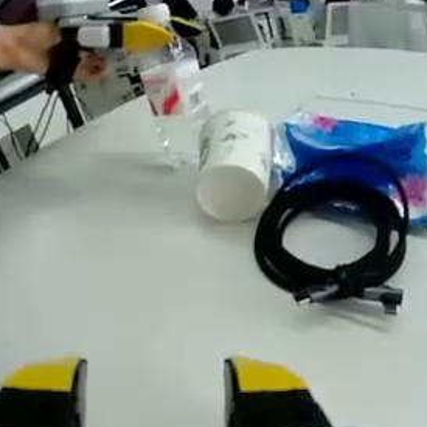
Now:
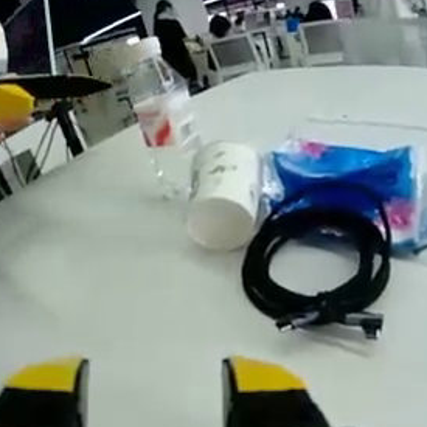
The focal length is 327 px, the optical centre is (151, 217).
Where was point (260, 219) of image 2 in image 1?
[271, 190]
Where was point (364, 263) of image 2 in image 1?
[381, 237]
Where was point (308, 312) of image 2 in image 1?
[327, 285]
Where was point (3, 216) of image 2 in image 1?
[5, 188]
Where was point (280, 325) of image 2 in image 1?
[298, 298]
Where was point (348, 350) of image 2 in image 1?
[366, 325]
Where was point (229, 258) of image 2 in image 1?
[240, 229]
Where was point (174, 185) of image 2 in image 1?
[181, 155]
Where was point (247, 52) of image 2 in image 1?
[250, 31]
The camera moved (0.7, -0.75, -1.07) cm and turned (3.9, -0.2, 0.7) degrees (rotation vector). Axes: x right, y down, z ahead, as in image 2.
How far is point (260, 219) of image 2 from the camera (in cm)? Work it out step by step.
Same point in image 1: (271, 190)
Lens distortion: too large to triangulate
Estimated depth ≈ 25.8 cm
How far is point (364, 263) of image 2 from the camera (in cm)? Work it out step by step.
Same point in image 1: (381, 237)
Lens distortion: too large to triangulate
Estimated depth ≈ 17.2 cm
